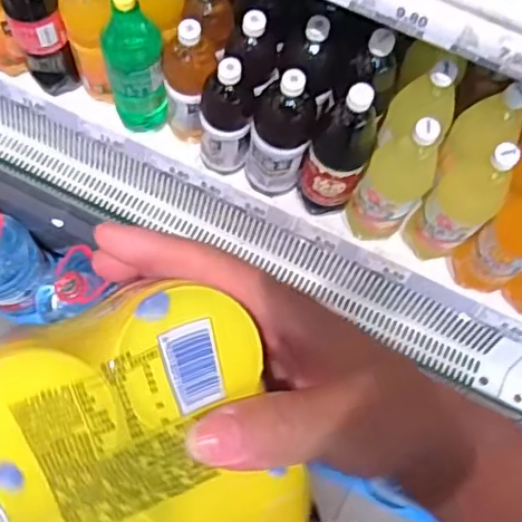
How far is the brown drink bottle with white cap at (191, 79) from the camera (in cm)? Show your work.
Edges: (199, 22), (174, 135)
Actual span ≈ 17.2 cm
Span in the image = √((199 - 174)² + (135 - 22)²) = 116 px
Focal length ≈ 640 px
Distance from the camera = focal length × actual span / span in the image = 640 × 17.2 / 116 = 94.9 cm
